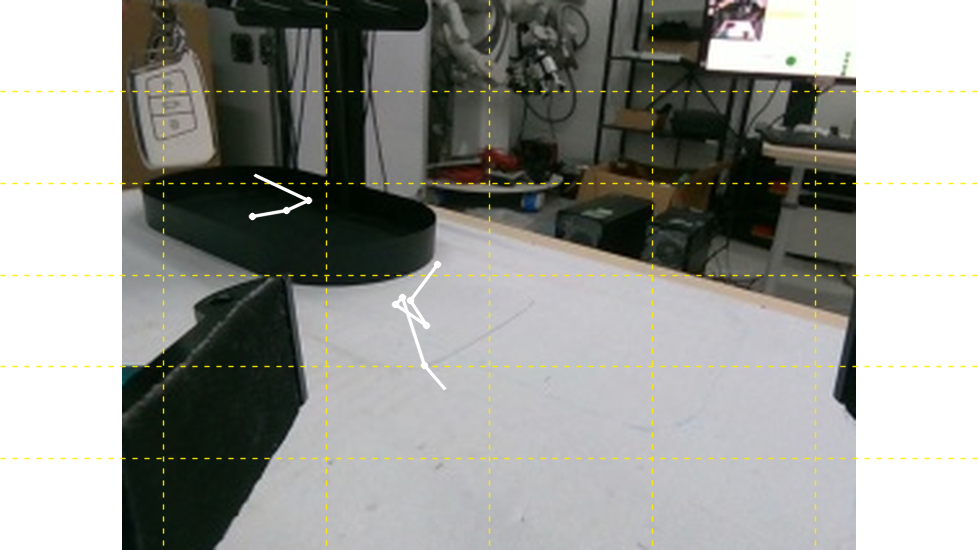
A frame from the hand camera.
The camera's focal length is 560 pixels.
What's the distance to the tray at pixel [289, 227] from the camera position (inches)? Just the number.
20.7
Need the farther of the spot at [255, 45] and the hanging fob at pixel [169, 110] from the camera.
spot at [255, 45]
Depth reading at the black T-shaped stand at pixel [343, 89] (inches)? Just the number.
20.8
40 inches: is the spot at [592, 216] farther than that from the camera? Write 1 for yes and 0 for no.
1
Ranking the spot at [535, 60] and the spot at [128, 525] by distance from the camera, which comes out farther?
spot at [535, 60]
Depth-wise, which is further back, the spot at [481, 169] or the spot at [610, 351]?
spot at [481, 169]
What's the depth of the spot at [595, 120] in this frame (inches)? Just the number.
138.3
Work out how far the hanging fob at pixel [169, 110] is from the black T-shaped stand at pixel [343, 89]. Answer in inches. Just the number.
9.3
